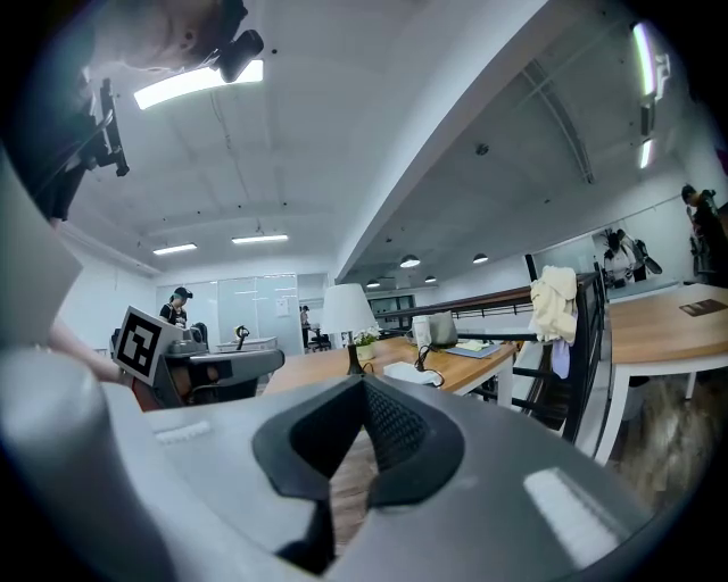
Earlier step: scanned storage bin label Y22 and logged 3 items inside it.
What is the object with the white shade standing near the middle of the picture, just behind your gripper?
A table lamp
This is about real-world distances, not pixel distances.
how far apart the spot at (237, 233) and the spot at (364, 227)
It comes to 3.79 m.
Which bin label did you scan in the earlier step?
Y22
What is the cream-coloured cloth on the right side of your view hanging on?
The cream-coloured cloth is hanging on a black railing.
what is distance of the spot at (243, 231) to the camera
Roughly 3.89 m.
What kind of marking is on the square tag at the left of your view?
It has a black-and-white blocky pattern, like a fiducial marker.
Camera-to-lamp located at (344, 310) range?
Roughly 0.57 m.
